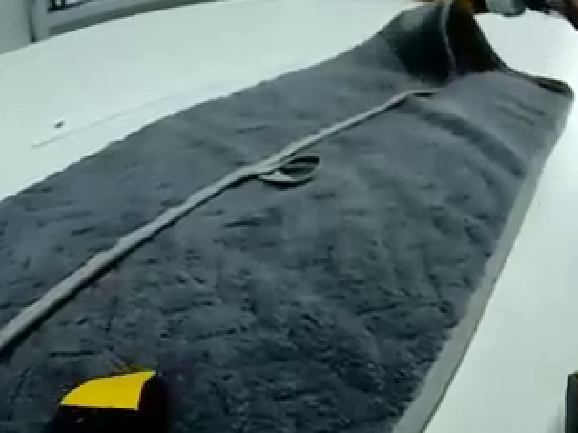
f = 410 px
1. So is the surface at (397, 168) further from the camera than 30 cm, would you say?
No
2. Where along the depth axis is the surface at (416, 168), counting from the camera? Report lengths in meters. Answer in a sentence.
Relative to the camera, the surface at (416, 168) sits at a depth of 0.235 m.
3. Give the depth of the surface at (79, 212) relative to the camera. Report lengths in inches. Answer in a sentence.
The range from the camera to the surface at (79, 212) is 7.8 in.
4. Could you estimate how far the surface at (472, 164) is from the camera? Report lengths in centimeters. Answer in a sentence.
From the lens, the surface at (472, 164) is about 23.8 cm away.
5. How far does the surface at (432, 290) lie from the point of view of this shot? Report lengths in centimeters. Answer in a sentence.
The surface at (432, 290) appears at a camera distance of 15.9 cm.
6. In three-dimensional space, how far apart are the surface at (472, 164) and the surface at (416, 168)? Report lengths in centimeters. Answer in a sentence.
As the crow flies, the surface at (472, 164) to the surface at (416, 168) is 3.9 cm.
